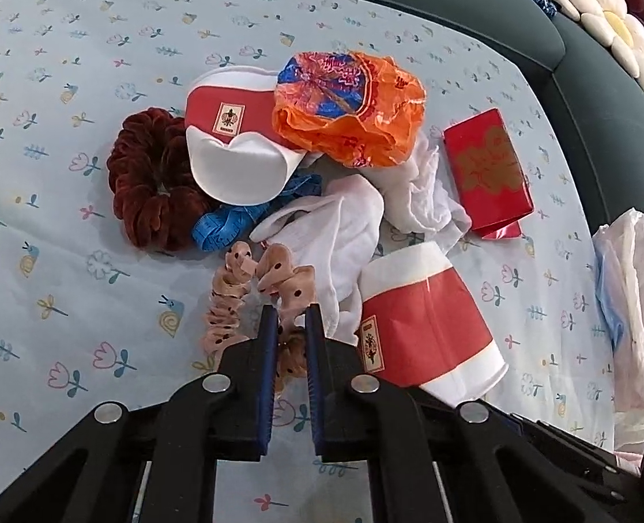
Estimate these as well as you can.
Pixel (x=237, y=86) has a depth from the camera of 192mm.
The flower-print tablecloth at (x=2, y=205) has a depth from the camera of 158mm.
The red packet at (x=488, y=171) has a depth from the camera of 237mm.
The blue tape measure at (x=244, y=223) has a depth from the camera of 187mm.
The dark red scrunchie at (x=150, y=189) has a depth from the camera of 173mm.
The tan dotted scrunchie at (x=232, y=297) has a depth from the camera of 145mm.
